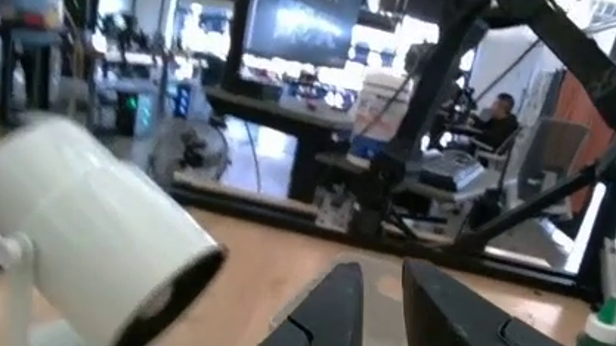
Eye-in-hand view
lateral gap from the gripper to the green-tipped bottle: Right: 218 millimeters
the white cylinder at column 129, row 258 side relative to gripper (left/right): Left
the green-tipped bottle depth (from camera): 412 millimeters
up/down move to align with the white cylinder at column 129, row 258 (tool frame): Down: 78 millimeters
